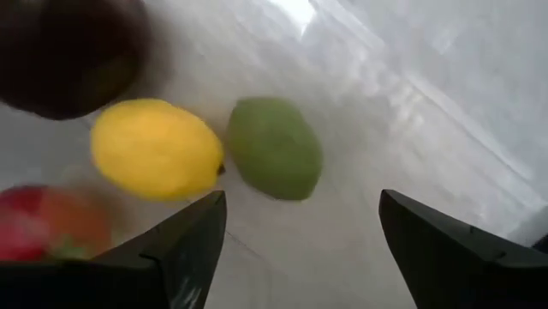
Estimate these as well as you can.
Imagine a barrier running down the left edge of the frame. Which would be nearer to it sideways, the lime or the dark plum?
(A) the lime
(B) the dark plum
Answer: B
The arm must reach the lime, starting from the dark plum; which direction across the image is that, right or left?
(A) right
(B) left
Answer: A
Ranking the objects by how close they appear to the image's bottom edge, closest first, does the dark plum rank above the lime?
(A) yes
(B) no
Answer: B
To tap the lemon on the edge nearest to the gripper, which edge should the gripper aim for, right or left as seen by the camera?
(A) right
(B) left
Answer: A
